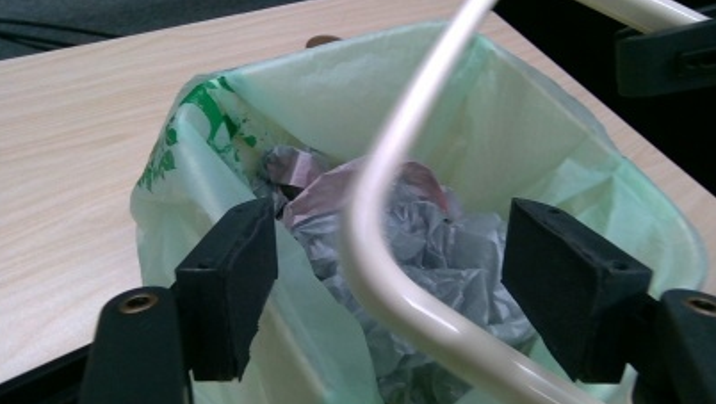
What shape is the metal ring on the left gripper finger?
Round
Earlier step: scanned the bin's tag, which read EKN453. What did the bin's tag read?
EKN453
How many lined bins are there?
Just one
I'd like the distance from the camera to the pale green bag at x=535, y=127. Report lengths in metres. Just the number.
0.186
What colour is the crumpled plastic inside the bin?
The crumpled plastic is mostly grey.
